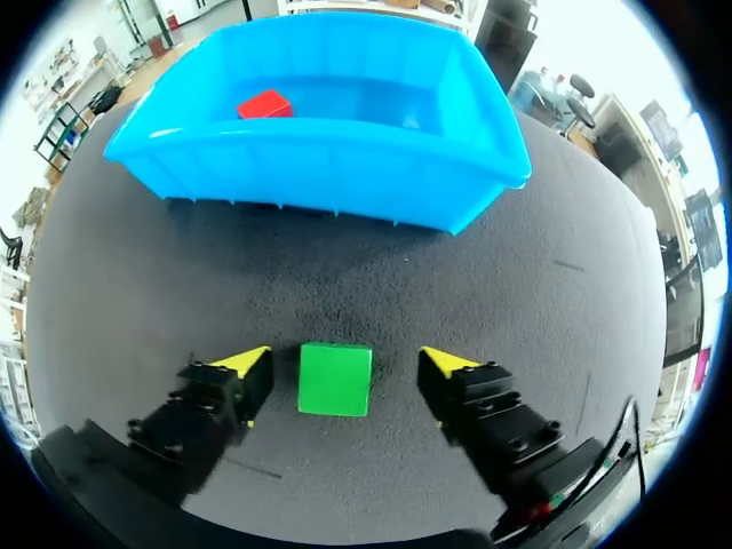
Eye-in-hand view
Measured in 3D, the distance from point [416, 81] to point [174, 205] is 23.1 centimeters.
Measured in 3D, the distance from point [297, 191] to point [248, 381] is 9.4 centimeters.
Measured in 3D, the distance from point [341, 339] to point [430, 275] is 6.1 centimeters.
